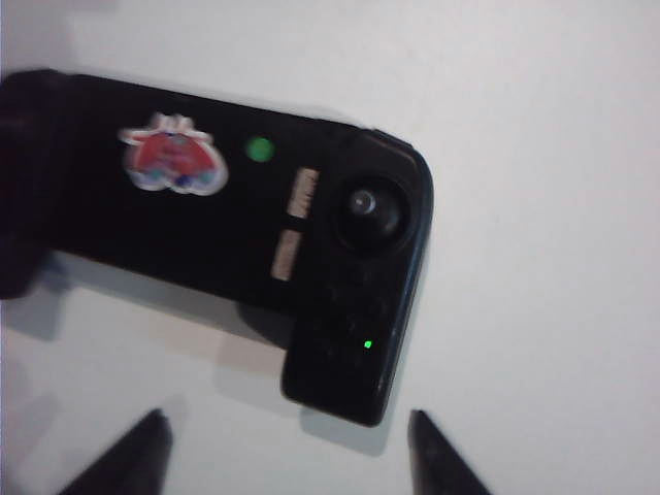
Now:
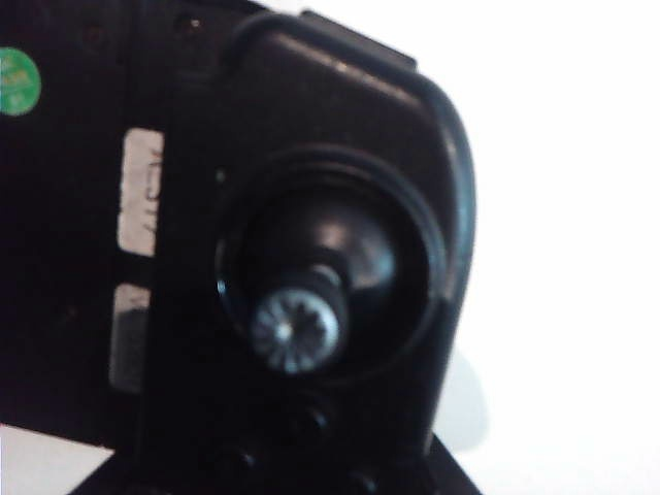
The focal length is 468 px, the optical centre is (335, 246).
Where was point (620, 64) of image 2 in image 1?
[520, 136]
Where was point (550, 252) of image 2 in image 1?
[495, 226]
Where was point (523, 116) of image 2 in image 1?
[477, 159]
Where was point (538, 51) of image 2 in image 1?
[482, 130]
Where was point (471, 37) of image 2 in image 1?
[452, 125]
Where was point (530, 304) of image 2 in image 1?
[487, 256]
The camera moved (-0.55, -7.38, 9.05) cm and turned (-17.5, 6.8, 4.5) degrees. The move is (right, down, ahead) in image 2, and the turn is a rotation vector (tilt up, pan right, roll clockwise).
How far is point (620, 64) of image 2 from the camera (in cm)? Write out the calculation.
Same point in image 1: (520, 136)
Lens distortion: small
With the camera's turn undone = (520, 136) rotated by (17.5, -6.8, -4.5) degrees = (462, -38)
Disparity in x = 462 - 620 = -158 px
Pixels from centre = 462 - 335 = 127 px
Depth = (focal length * move right - pixels from centre * move ahead) / disparity = (468 * (-0.55) - 127 * 9.05) / (-158) = (-257.4 - 1149.35) / (-158) = -1406.75 / (-158) = 8.9 cm
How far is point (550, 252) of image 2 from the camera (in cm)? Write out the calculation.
Same point in image 1: (495, 226)
Lens distortion: small
With the camera's turn undone = (495, 226) rotated by (17.5, -6.8, -4.5) degrees = (435, 68)
Disparity in y = 68 - 252 = -184 px
Pixels from centre = 68 - 246 = -178 px
Depth = (focal length * move down - pixels from centre * move ahead) / disparity = (468 * (-7.38) - (-178) * 9.05) / (-184) = (-3453.84 - (-1610.9)) / (-184) = -1842.94 / (-184) = 10.0 cm
